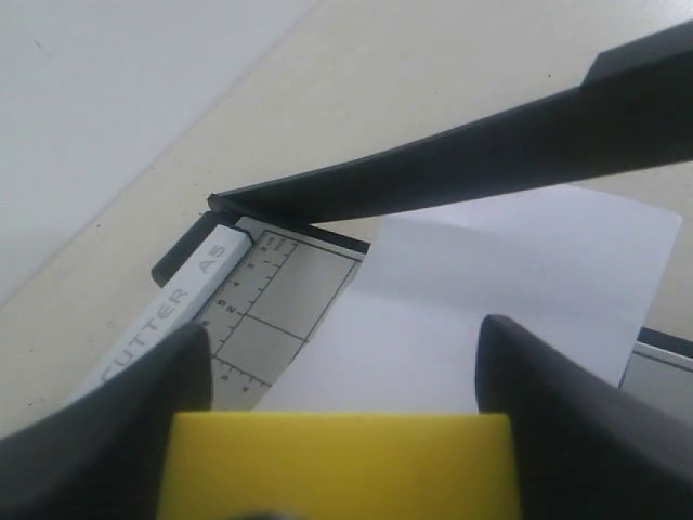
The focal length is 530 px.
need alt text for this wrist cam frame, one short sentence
A gripper in front of a paper cutter with its black arm raised over a white sheet.
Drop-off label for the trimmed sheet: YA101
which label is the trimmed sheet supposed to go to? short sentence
The trimmed sheet goes to YA101.
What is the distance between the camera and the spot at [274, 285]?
about 0.224 meters
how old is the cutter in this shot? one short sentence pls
I can't tell the cutter's age from a photo.
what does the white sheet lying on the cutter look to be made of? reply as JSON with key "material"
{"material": "paper"}
